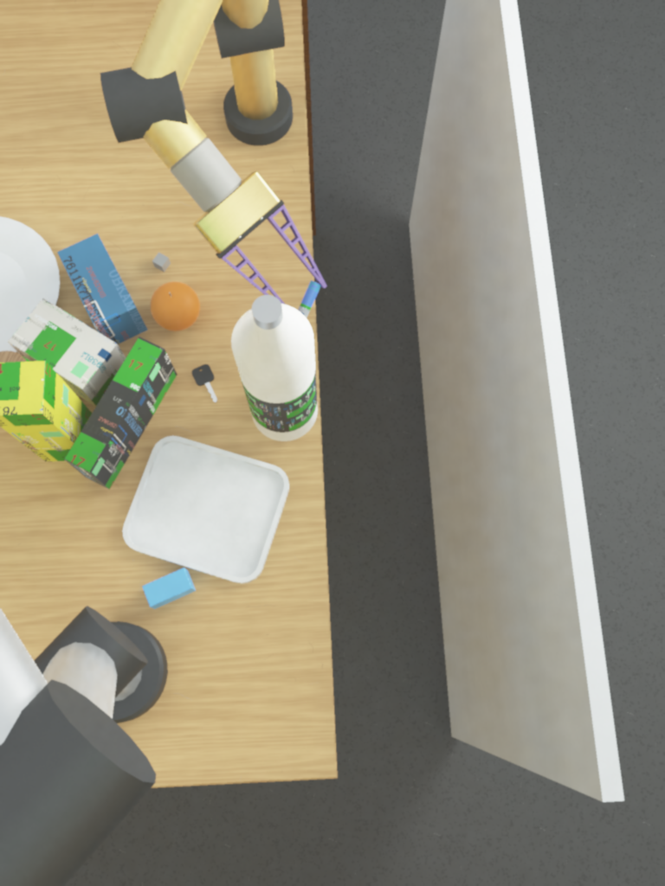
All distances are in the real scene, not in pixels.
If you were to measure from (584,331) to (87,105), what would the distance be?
126.4 cm

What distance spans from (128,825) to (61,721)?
1.42m

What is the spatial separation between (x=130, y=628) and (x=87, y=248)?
49.5 centimetres

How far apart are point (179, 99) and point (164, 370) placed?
0.33 metres

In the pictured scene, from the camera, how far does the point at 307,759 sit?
39.12 inches

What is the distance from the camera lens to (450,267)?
4.905 ft

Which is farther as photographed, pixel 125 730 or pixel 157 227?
pixel 157 227

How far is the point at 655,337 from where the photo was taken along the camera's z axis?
2.02m

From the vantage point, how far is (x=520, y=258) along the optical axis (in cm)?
98.7

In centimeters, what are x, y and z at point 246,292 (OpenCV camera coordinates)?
(-12.0, -20.9, 116.3)

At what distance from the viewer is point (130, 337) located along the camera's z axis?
1.14 m

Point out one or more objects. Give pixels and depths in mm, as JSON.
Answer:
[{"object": "bottle", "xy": [277, 368], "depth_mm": 870}]

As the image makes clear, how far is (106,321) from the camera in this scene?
3.521 feet

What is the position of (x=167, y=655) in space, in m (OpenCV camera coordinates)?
(-0.203, 0.261, 1.027)

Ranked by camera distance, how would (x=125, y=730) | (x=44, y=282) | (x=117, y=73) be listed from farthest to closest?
(x=44, y=282) → (x=125, y=730) → (x=117, y=73)

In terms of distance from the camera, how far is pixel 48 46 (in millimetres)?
1279

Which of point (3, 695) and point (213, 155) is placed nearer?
point (3, 695)

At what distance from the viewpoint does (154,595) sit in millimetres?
1018
